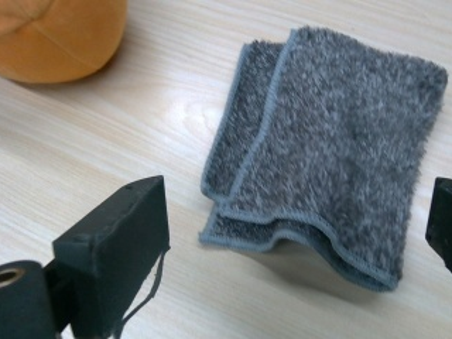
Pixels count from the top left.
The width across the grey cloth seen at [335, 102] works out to 12.4 centimetres.
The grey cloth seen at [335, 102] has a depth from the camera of 17.9 centimetres.
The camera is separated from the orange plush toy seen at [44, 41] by 17.4 centimetres.
